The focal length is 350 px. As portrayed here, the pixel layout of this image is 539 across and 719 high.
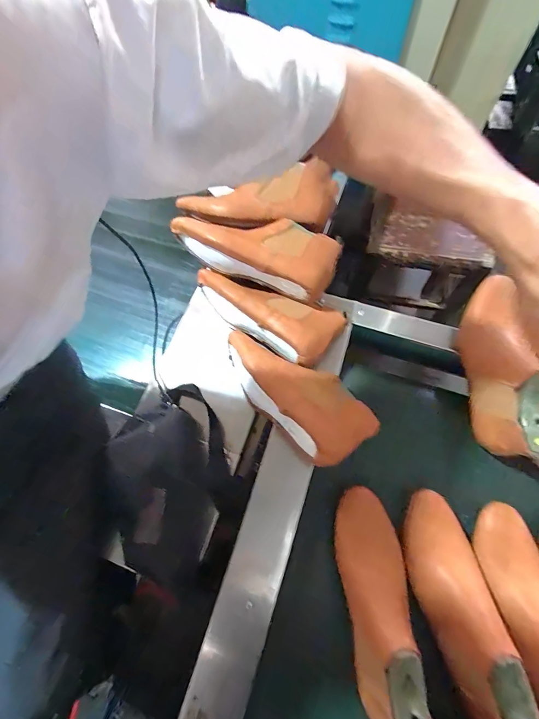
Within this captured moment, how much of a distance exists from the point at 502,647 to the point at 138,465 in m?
0.534

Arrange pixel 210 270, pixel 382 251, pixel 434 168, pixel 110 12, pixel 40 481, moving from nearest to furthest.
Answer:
pixel 110 12, pixel 434 168, pixel 40 481, pixel 210 270, pixel 382 251

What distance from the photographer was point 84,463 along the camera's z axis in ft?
1.821

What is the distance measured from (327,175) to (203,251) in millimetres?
288

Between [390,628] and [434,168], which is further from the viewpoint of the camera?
[390,628]

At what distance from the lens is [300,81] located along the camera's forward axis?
10.22 inches

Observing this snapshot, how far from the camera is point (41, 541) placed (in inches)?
19.52

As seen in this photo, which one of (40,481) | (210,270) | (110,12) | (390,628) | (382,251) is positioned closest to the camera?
(110,12)

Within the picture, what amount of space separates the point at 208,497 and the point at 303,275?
0.392m

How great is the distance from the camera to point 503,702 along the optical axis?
15.74 inches

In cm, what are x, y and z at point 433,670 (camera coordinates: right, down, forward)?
(22.8, 43.0, 48.9)

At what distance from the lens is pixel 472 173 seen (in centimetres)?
26.4

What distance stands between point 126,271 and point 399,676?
81.6cm

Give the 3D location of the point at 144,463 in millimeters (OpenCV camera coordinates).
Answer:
(-204, 168, 574)

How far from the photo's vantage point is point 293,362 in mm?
597

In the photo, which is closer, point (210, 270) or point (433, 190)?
point (433, 190)

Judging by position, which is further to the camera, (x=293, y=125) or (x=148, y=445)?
(x=148, y=445)

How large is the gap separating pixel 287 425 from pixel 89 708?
110.4 cm

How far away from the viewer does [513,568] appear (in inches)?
19.52

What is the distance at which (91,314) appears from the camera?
0.736m

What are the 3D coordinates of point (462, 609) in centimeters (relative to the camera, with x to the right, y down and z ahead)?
(25.1, 32.4, 45.8)

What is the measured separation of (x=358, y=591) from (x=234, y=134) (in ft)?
1.819

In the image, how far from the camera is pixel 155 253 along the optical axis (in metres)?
0.803
